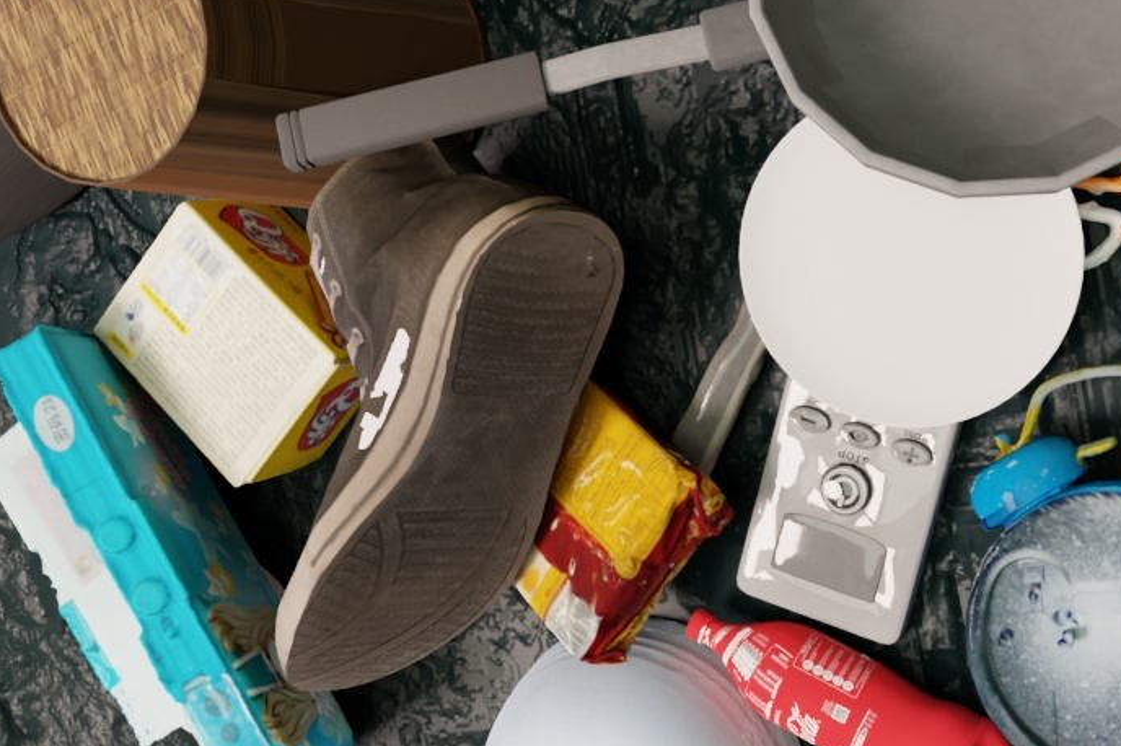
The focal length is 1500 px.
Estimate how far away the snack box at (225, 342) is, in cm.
68.4
